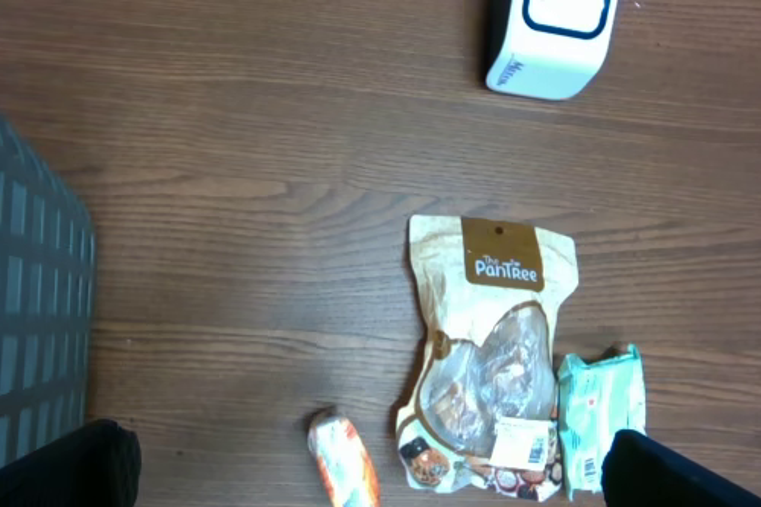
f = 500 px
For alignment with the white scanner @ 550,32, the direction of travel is right.
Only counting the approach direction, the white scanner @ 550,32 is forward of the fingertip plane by 37 cm.
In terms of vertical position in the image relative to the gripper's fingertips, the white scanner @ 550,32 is further up.
